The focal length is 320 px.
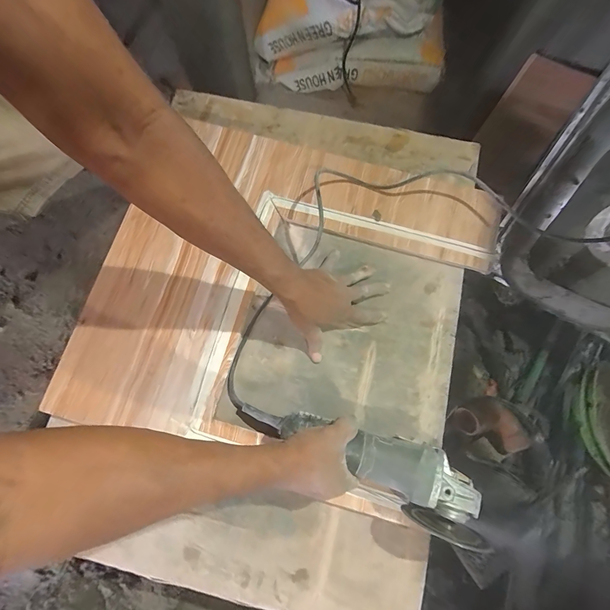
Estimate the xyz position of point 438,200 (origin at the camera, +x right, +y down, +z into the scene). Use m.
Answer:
(0.237, -0.185, 0.569)

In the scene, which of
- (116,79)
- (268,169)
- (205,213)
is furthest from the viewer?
(268,169)

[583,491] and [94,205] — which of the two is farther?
[94,205]

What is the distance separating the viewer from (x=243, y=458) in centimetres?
33.8

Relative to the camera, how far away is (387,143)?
2.027 ft

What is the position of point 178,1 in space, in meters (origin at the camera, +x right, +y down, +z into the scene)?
(-0.276, -0.666, 0.704)

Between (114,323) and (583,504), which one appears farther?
(583,504)

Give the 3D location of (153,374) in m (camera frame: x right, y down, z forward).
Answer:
(-0.233, 0.107, 0.494)

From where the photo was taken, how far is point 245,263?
36.2cm

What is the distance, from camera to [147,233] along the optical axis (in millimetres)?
537

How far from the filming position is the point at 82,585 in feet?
2.222

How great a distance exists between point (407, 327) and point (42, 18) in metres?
0.503

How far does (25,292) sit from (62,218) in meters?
0.244

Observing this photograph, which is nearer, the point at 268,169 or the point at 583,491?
the point at 268,169

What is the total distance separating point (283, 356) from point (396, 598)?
1.191ft

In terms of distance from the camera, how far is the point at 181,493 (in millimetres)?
288

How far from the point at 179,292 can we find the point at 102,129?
311 mm

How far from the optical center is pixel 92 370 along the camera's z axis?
1.637 feet

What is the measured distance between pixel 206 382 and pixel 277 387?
0.109 meters

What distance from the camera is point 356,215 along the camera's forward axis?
0.548 meters

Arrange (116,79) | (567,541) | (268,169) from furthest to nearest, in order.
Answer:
(567,541), (268,169), (116,79)

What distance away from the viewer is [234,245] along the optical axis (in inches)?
13.16

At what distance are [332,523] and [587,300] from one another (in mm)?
716
